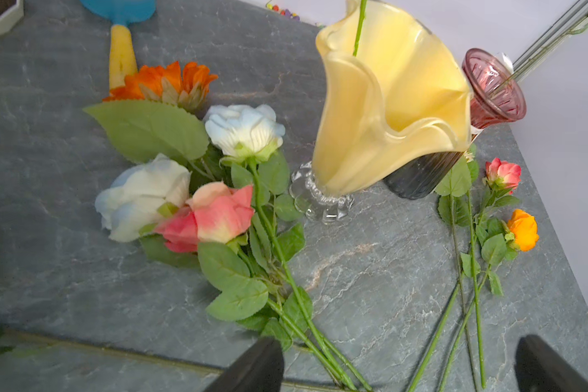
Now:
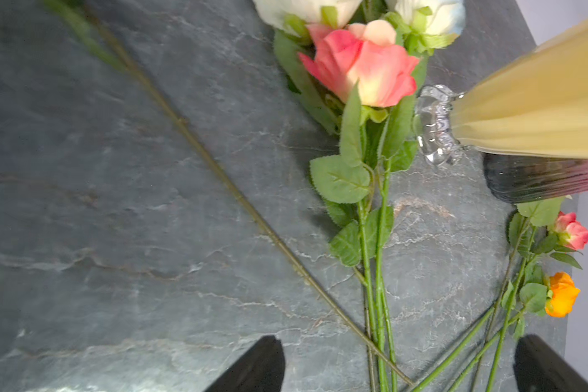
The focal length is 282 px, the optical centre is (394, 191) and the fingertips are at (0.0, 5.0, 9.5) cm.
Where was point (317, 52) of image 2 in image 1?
[169, 239]
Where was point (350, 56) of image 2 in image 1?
[191, 227]
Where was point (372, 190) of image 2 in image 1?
[275, 287]
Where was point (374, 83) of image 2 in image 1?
[222, 226]
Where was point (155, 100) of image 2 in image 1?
[80, 348]
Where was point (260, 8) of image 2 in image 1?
[119, 239]
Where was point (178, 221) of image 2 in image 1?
out of view
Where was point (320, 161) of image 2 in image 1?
[215, 302]
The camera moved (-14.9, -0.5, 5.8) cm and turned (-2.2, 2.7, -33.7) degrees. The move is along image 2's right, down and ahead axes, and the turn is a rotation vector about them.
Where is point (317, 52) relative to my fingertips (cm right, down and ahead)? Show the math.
In image 1: (169, 239)
Lens distortion: small
With the camera's turn undone = (169, 239) rotated by (2.2, -2.7, 33.7) degrees = (161, 88)
Disparity in x = 161 − 317 = -156 px
Pixels from centre = 161 − 394 = -233 px
Depth = (focal length × move right − pixels from centre × move ahead) / disparity = (282 × (-14.9) − (-233) × 5.8) / (-156) = (-4201.8 − (-1351.4)) / (-156) = -2850.4 / (-156) = 18.3 cm
Right of the camera ≈ -5.0 cm
Down from the camera ≈ -8.4 cm
From the fingertips = (right, down, depth) − fingertips = (-5.0, -8.4, 18.3) − (0.0, 5.0, 9.5) = (-5.0, -13.4, 8.8) cm
Between the fingers? no
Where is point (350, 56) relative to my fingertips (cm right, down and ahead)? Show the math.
In image 1: (191, 227)
Lens distortion: small
With the camera's turn undone = (191, 227) rotated by (2.2, -2.7, 33.7) degrees = (188, 91)
Disparity in x = 188 − 350 = -162 px
Pixels from centre = 188 − 394 = -206 px
Depth = (focal length × move right − pixels from centre × move ahead) / disparity = (282 × (-14.9) − (-206) × 5.8) / (-162) = (-4201.8 − (-1194.8)) / (-162) = -3007 / (-162) = 18.6 cm
Right of the camera ≈ -2.9 cm
Down from the camera ≈ -8.3 cm
From the fingertips = (right, down, depth) − fingertips = (-2.9, -8.3, 18.6) − (0.0, 5.0, 9.5) = (-2.9, -13.3, 9.1) cm
Between the fingers? no
